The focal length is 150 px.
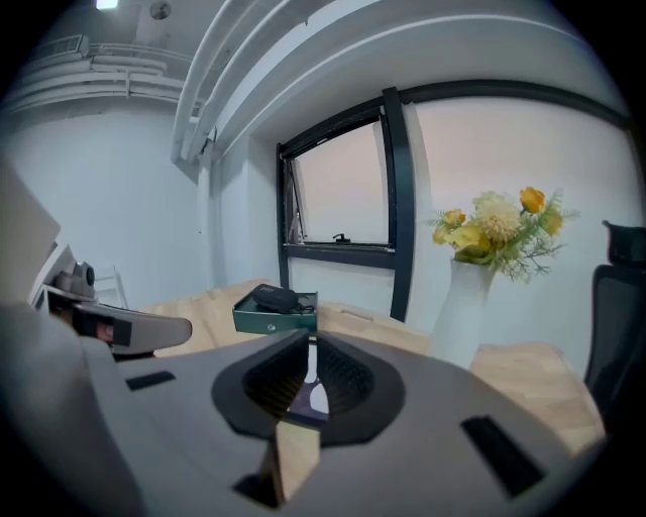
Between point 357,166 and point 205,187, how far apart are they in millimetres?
1361

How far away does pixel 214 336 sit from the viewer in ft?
1.185

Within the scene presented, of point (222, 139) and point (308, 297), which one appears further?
point (222, 139)

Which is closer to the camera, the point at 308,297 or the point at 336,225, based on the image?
the point at 308,297

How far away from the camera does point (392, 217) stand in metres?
0.647

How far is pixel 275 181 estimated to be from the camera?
3.643 ft

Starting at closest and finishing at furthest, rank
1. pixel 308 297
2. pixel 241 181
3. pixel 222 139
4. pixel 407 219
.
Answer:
pixel 308 297
pixel 407 219
pixel 241 181
pixel 222 139

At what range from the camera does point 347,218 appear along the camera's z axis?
38.91 inches

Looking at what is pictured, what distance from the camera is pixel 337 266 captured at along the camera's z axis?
3.142 ft

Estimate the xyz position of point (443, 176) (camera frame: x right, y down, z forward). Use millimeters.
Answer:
(579, -376, 525)

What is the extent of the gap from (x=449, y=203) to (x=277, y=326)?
2.738 feet

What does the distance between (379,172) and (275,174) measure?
783mm

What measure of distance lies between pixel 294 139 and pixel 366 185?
67.3 cm

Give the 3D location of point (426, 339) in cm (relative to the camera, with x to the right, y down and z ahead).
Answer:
(29.0, 21.4, 32.3)

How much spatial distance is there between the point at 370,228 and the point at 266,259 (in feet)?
2.544

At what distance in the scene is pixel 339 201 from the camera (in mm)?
993

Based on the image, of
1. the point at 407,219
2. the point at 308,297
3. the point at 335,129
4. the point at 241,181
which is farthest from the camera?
the point at 241,181

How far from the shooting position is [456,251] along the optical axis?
168 millimetres

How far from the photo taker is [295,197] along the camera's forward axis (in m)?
1.206

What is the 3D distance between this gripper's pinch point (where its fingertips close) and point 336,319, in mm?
398

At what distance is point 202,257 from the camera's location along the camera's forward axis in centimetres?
129.7

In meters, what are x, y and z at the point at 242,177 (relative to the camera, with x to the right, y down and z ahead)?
(-0.543, -0.600, 0.980)

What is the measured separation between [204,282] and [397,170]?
1846 mm

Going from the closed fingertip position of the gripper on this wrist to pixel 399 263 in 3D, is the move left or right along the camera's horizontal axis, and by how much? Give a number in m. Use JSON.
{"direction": "right", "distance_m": 0.379}

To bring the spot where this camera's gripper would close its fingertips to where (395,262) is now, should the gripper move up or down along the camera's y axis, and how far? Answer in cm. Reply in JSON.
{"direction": "up", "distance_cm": 3.7}

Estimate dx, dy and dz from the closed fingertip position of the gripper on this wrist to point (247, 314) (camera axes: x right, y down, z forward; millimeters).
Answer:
(-180, 99, 275)

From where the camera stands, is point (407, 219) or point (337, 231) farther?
point (337, 231)
